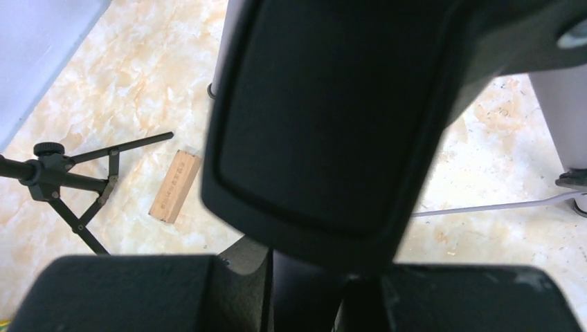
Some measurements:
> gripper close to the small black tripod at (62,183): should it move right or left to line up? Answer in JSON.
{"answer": "left"}
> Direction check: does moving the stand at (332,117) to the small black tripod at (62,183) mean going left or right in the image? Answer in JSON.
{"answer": "left"}
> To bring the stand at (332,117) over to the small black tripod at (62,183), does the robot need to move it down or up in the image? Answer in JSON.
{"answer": "down"}
